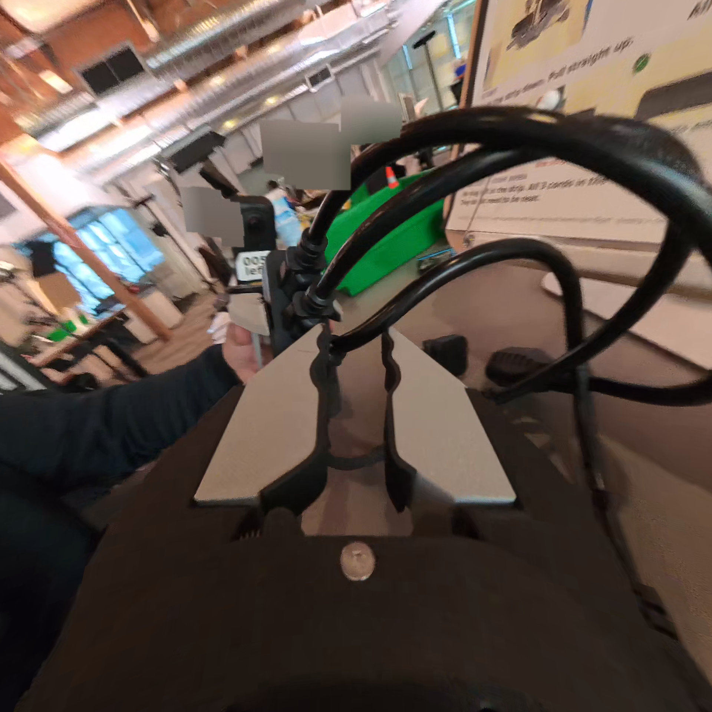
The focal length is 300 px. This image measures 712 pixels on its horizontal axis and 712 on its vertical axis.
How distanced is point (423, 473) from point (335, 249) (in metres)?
0.643

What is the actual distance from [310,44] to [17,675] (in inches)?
272.21

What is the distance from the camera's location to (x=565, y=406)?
0.196 meters

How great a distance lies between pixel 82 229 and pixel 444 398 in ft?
22.895

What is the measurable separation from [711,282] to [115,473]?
1.795ft

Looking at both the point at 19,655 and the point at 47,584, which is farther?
the point at 47,584

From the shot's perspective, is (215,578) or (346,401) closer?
(215,578)

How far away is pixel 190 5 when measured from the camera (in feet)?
10.983

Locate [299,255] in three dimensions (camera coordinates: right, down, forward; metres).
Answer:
(-0.030, -0.054, 0.160)

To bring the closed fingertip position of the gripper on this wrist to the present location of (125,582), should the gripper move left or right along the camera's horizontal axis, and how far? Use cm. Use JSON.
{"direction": "left", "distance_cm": 3.8}

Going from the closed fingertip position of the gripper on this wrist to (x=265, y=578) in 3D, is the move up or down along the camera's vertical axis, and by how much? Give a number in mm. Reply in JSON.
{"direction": "down", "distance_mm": 50}

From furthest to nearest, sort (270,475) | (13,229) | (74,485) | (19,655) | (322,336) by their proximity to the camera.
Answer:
(13,229)
(74,485)
(19,655)
(322,336)
(270,475)

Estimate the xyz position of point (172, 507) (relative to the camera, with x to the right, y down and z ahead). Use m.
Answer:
(-0.038, 0.031, 0.061)

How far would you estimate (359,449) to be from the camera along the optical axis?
0.248 m

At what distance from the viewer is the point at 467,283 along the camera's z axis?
0.383m

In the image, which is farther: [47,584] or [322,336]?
[47,584]

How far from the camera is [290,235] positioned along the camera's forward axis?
995 millimetres

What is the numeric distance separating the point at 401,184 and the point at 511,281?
0.457 m

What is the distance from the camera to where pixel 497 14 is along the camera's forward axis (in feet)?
0.707

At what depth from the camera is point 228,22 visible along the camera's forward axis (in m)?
3.272

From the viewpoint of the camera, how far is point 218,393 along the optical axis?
0.355 meters

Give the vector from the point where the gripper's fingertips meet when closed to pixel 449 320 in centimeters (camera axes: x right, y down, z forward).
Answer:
(10.6, -2.6, 18.4)

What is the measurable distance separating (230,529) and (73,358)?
2.517 meters

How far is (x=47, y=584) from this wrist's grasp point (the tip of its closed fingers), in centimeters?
38.2

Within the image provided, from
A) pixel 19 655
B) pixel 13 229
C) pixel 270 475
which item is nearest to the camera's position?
pixel 270 475

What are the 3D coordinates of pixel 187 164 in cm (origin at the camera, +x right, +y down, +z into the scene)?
(-83.7, -95.0, 148.0)

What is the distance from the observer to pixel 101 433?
14.08 inches
